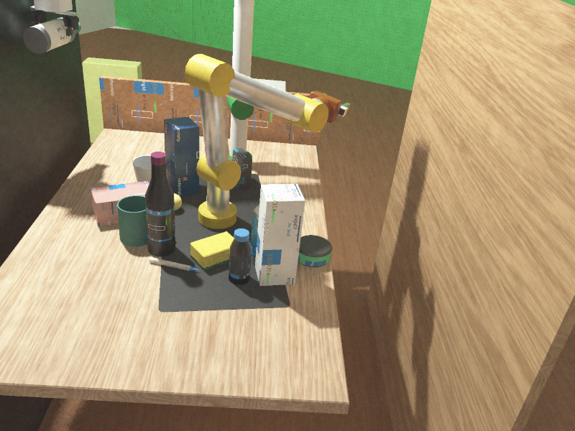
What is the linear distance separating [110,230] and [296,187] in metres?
0.47

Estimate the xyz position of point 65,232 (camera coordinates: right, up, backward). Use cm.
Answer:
(-50.5, -3.8, -122.6)

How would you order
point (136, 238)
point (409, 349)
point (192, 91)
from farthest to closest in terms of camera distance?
point (192, 91)
point (409, 349)
point (136, 238)

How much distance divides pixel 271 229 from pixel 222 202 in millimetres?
260

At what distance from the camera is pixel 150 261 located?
1.15 metres

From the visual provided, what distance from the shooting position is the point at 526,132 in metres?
0.93

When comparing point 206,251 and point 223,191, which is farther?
point 223,191

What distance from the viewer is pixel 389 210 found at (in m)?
1.88

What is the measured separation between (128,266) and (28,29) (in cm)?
58.0

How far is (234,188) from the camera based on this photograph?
1.47 m

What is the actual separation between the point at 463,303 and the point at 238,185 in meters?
0.67

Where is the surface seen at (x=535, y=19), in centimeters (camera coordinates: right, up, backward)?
(42.7, 33.9, -93.1)

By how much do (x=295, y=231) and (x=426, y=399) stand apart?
0.61 m

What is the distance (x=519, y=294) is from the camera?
36.00 inches

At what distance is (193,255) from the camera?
3.839 feet

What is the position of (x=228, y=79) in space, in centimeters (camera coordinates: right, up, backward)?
(-12.2, 28.0, -110.8)

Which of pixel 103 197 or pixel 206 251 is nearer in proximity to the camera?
pixel 206 251

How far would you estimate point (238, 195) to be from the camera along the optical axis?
144.1 centimetres

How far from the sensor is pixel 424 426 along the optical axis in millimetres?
1345

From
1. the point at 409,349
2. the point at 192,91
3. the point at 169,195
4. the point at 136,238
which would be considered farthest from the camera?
the point at 192,91

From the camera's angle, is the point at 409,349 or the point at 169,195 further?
the point at 409,349

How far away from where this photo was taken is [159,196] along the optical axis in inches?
43.52

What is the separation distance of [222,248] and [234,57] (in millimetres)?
553
